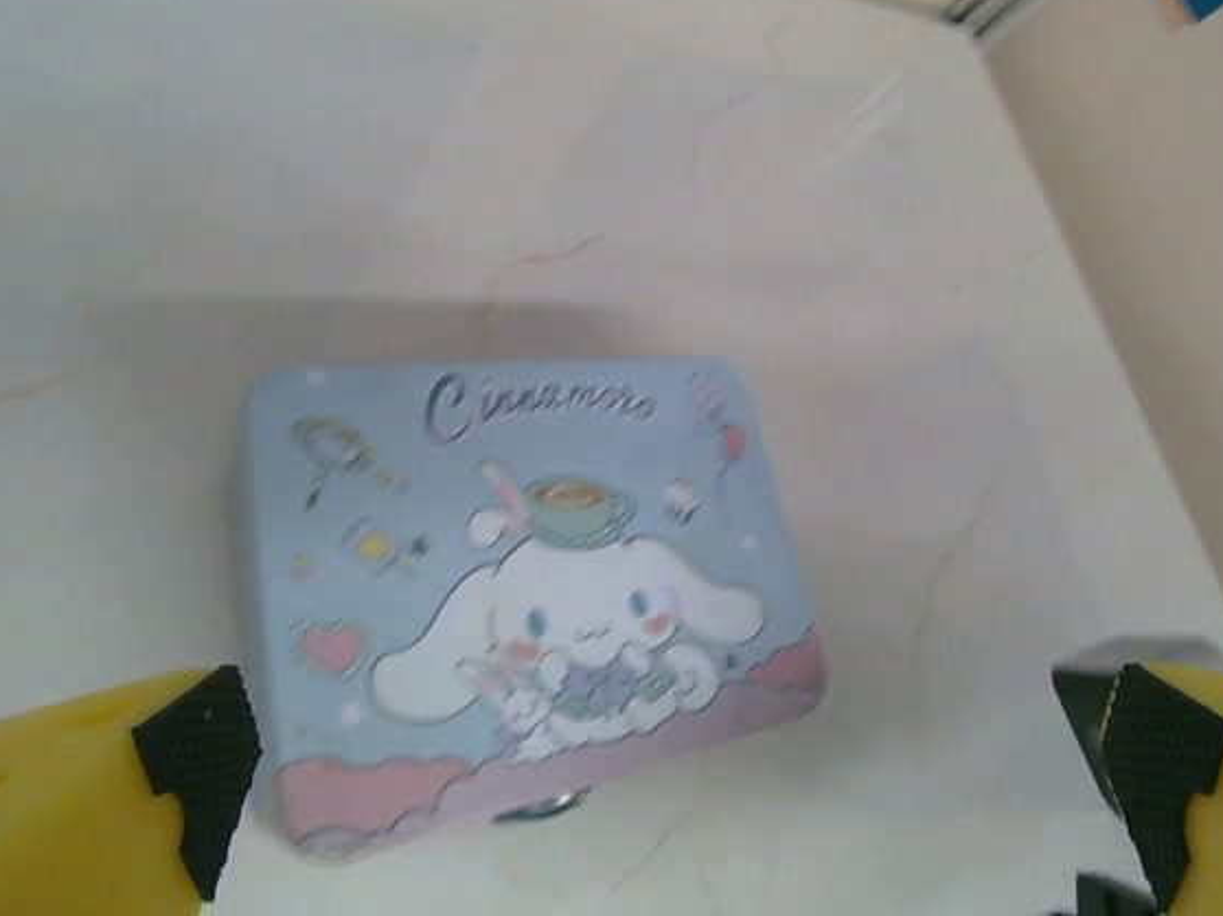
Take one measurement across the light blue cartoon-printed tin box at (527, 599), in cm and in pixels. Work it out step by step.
Actual span ≈ 12.7 cm
Opposite edges: (502, 364), (548, 796)
Span in pixels = sqrt((548 - 502)^2 + (796 - 364)^2) = 434 px
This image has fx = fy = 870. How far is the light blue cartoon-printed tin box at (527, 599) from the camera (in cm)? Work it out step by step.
Depth = focal length * actual span / span in pixels = 870 * 12.7 / 434 = 25.5 cm
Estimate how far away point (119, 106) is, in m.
0.33
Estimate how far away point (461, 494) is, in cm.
25.3
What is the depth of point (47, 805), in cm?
6.6
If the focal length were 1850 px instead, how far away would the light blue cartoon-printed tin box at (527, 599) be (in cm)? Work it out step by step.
Depth = focal length * actual span / span in pixels = 1850 * 12.7 / 434 = 54.1 cm
